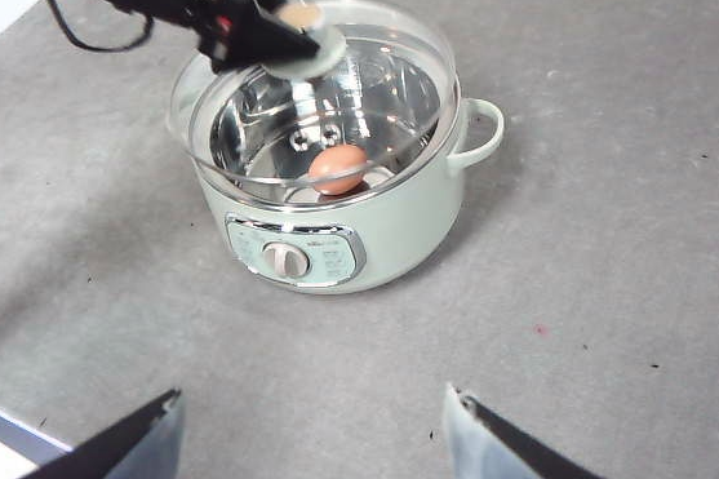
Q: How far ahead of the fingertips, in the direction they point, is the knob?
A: 34 cm
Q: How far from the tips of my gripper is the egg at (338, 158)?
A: 43 cm
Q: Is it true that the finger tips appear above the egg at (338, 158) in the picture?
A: no
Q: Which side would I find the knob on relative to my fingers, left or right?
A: left
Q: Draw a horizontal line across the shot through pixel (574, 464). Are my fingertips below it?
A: no
